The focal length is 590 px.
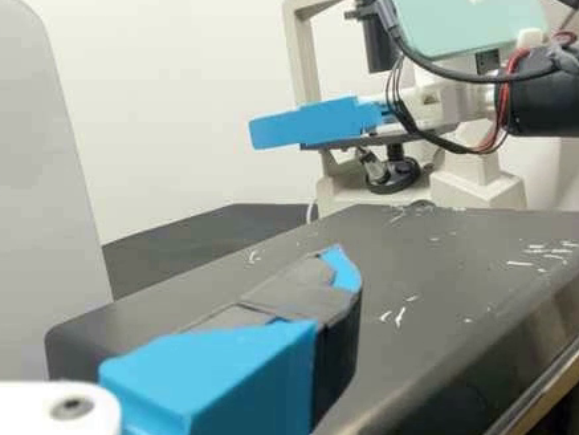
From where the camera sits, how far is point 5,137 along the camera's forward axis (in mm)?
395

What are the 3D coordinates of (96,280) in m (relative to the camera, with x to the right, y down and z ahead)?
(-0.150, 0.049, 0.453)

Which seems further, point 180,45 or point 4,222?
point 180,45

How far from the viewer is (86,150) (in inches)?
45.45

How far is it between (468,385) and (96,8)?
1.104m

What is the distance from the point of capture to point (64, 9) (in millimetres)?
1111

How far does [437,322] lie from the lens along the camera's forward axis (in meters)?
0.325

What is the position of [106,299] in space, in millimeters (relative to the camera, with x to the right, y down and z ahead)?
(-144, 64, 461)

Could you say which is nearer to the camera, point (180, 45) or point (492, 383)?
point (492, 383)

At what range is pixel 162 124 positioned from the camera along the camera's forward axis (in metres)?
1.273

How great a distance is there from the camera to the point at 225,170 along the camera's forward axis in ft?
4.379

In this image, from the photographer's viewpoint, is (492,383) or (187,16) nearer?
(492,383)

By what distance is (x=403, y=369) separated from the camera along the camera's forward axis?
0.281 m

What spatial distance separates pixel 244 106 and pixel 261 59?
0.112 m

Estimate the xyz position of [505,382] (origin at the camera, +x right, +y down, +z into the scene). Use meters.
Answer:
(0.108, 0.083, 0.312)

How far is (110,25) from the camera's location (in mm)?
1179

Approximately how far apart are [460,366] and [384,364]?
0.035 m

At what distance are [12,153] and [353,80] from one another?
2.426 ft

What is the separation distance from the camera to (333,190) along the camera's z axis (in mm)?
793

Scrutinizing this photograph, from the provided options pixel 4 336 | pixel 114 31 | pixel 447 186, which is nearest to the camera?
pixel 4 336

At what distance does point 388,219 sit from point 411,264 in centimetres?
13.0

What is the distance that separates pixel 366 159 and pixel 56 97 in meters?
0.440

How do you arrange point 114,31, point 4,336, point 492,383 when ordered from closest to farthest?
point 492,383
point 4,336
point 114,31
